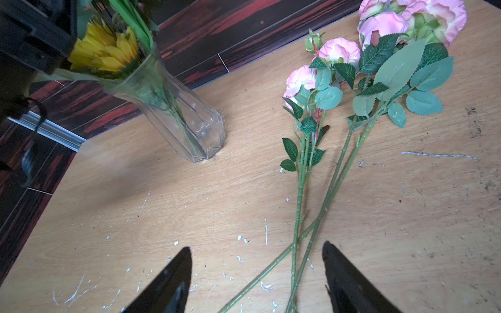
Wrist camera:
Q1. From the wrist camera view, how far is the vase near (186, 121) from the fingertips?
A1. 26.0 cm.

Q2. What is the distance that the fingertips are from the stem near (333, 190)?
A2. 17.2 cm.

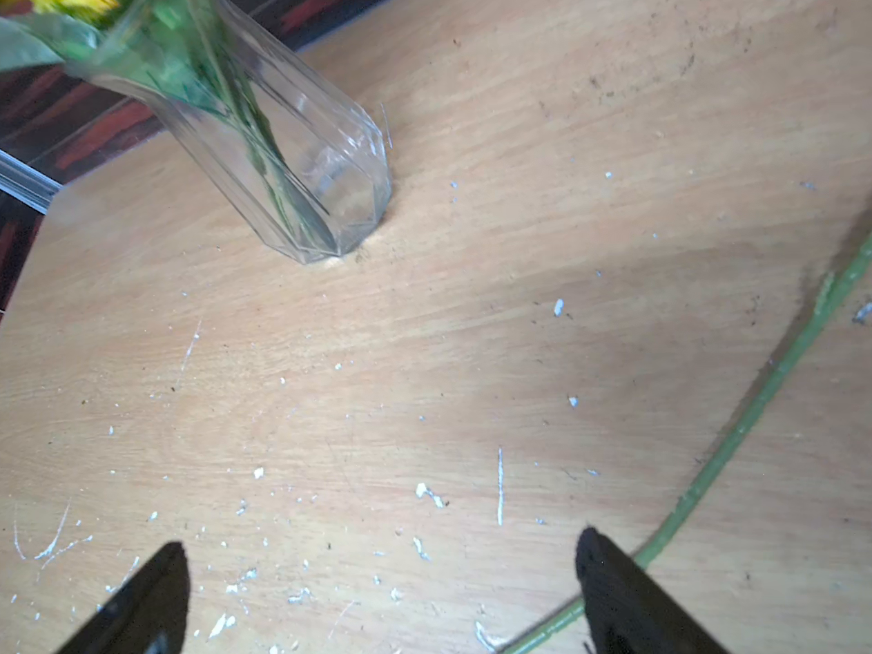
Q3. From the wrist camera view, how far is the vase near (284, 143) from the fingertips?
A3. 23.4 cm.

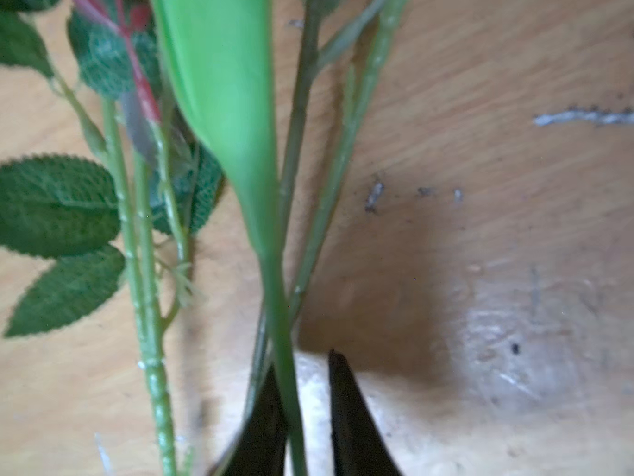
Q4. From the wrist camera view, how far is the stem near (145, 295) from the fingertips?
A4. 5.4 cm.

